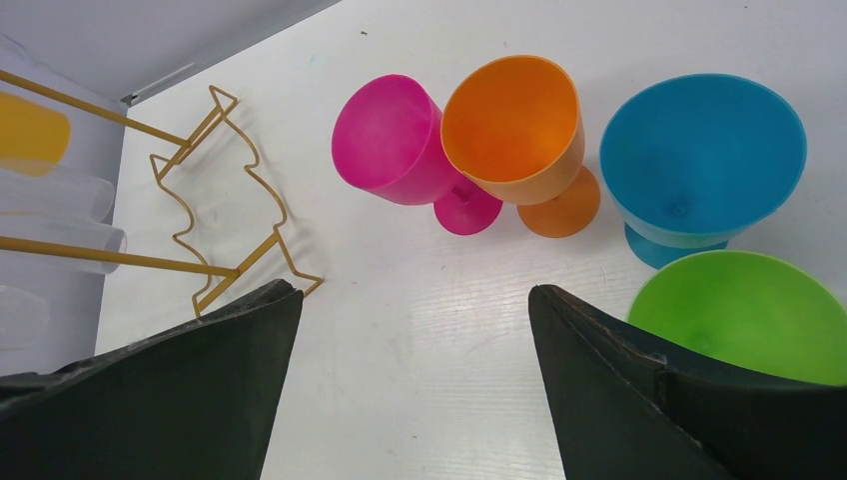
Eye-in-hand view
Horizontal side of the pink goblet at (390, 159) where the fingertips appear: right
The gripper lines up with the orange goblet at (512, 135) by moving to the right.
